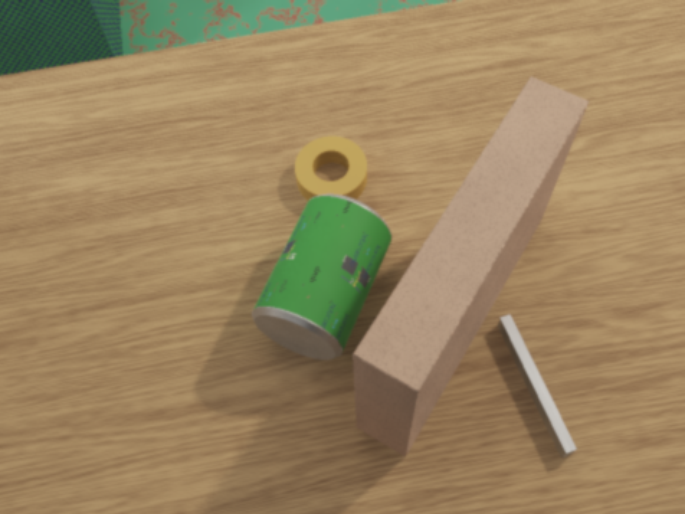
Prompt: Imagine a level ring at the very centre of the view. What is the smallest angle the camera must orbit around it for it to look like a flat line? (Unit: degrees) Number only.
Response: 63

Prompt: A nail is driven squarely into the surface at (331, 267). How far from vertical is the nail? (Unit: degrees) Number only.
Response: 17

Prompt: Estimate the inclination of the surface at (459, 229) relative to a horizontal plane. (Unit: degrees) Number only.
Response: 0

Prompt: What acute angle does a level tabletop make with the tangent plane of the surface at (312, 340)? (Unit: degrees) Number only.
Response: 89

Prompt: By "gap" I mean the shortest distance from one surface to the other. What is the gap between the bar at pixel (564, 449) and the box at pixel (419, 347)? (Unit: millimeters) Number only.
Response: 11

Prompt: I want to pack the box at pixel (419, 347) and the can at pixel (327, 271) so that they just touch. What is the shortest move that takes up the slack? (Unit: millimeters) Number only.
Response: 33

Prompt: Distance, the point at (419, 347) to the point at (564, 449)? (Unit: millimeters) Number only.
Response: 184

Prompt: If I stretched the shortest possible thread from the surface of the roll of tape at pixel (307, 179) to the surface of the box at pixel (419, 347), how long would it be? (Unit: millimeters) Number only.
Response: 103

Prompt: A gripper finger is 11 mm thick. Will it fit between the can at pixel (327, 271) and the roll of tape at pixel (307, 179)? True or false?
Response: true

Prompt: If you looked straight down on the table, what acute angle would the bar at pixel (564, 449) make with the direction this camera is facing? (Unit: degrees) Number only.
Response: 16

